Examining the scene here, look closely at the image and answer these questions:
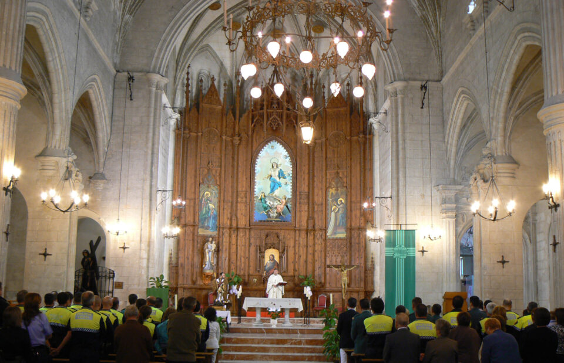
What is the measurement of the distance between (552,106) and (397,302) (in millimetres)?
8114

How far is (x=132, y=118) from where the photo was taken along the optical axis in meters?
18.3

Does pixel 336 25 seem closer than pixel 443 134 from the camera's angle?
No

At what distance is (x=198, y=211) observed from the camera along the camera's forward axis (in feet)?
76.1

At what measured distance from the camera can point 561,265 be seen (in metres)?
10.0

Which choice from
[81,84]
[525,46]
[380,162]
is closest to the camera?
[525,46]

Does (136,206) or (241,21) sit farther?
(241,21)

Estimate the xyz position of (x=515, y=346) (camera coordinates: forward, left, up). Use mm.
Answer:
(6070, -2342, -1656)

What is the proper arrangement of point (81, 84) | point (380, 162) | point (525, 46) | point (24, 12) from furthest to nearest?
1. point (380, 162)
2. point (81, 84)
3. point (525, 46)
4. point (24, 12)

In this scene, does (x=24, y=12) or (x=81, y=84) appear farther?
(x=81, y=84)

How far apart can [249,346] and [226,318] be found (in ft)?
3.89

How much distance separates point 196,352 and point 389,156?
13238mm

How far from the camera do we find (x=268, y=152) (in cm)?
2436

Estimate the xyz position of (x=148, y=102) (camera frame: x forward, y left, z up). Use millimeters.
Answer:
(18359, 4036, 2406)

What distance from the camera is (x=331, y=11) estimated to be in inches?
420

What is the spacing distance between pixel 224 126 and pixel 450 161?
9.49 m

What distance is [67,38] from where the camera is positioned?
1462 centimetres

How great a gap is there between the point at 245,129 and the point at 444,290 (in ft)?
34.5

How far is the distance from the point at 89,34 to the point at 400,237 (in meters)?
10.0

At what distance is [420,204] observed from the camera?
1808 centimetres

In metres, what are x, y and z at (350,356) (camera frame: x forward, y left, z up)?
(8.75, -0.99, -2.53)

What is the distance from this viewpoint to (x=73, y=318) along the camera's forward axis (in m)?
7.00

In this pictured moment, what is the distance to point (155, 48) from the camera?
61.0ft
